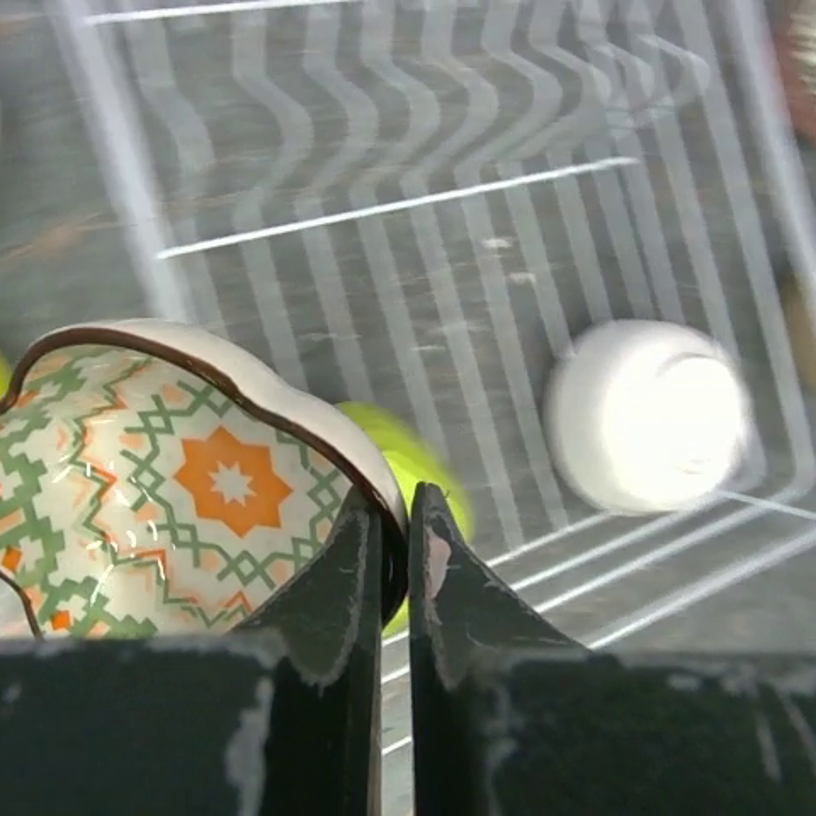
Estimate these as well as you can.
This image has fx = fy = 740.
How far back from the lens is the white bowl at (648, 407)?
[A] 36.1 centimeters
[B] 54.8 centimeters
A
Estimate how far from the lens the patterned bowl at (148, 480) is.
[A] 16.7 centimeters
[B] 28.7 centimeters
A
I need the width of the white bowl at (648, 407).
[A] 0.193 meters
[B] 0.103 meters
B
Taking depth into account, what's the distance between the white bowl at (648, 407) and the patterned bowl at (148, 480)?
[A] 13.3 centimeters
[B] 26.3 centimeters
B
